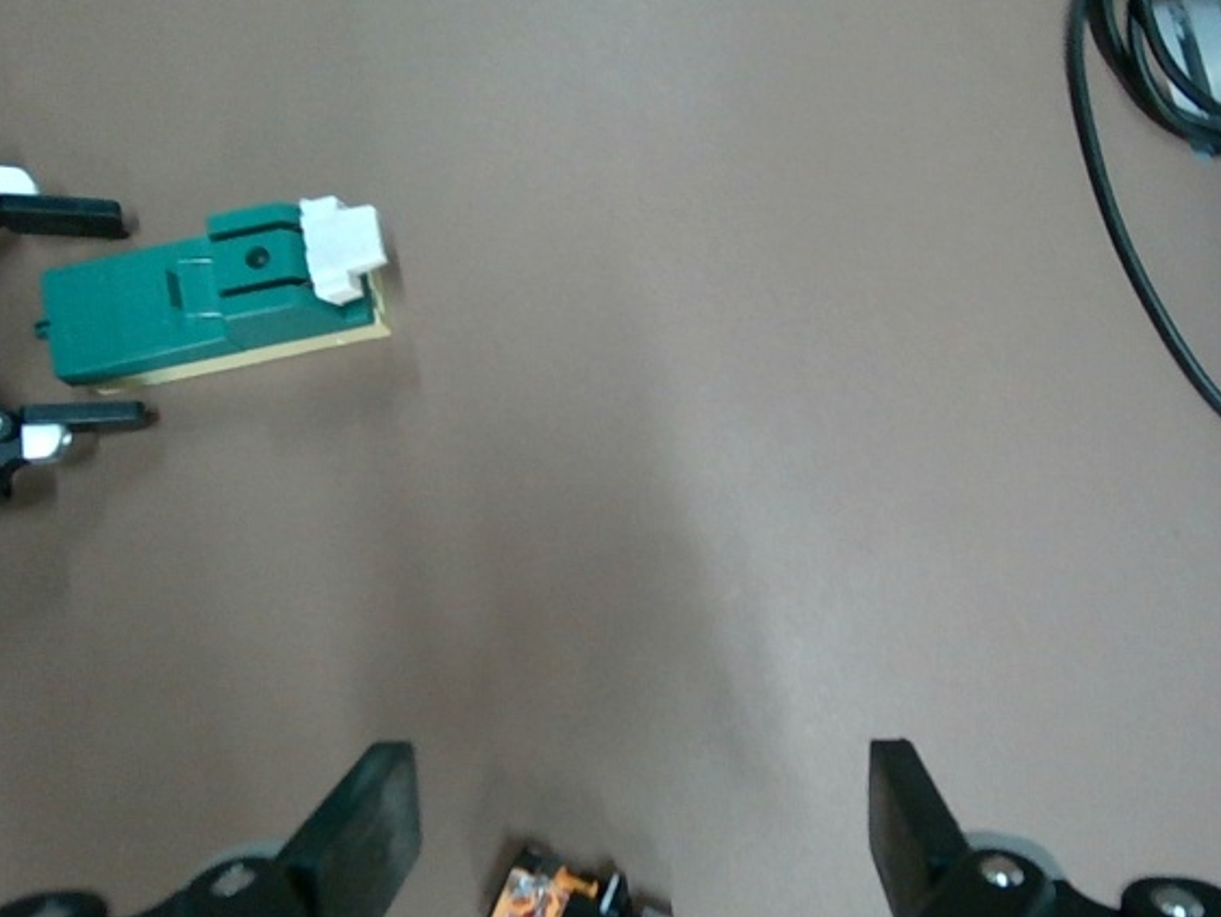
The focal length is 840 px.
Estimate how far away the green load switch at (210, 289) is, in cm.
31.6
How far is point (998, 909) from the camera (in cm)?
10.1
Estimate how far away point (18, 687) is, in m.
0.329
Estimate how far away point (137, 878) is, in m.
0.322
